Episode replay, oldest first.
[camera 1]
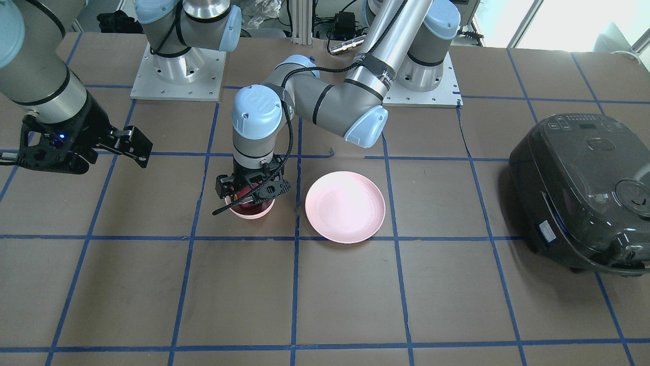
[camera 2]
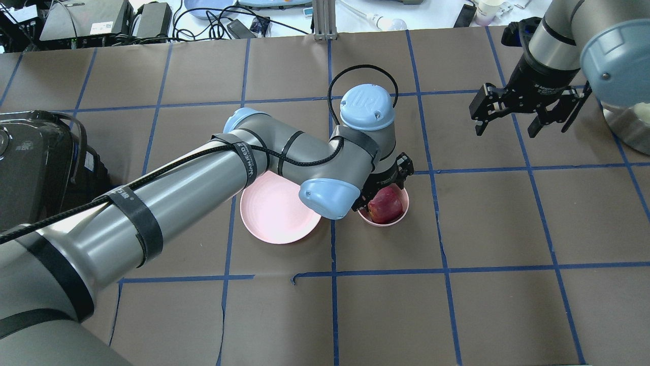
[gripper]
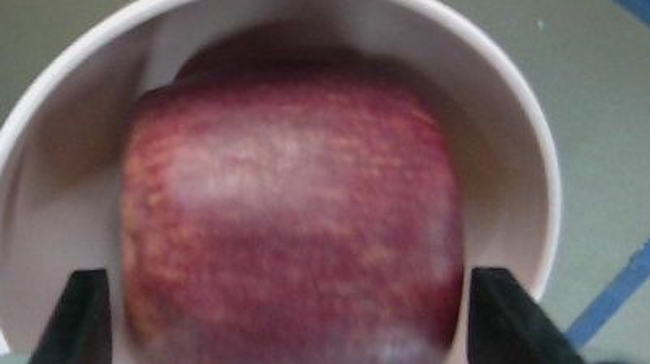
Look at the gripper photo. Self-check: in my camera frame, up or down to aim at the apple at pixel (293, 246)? Up
